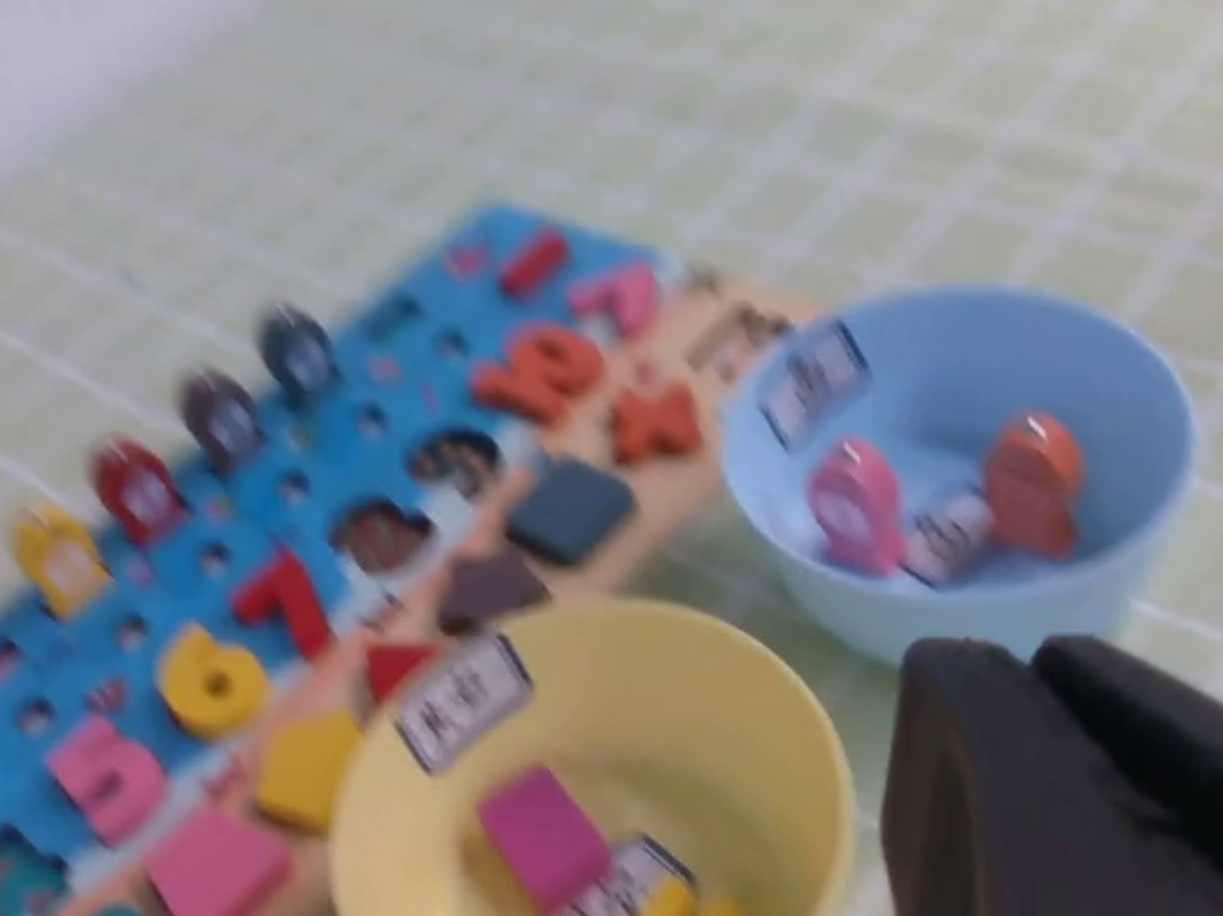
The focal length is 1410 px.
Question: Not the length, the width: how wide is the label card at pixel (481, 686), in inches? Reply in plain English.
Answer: The real-world width of the label card at pixel (481, 686) is close to 0.8 in.

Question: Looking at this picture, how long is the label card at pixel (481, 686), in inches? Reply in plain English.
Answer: Lengthwise, the label card at pixel (481, 686) comes in at around 1.5 in.

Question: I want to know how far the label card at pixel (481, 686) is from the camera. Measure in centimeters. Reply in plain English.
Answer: Along the camera's viewing axis, the label card at pixel (481, 686) is 38.1 cm out.

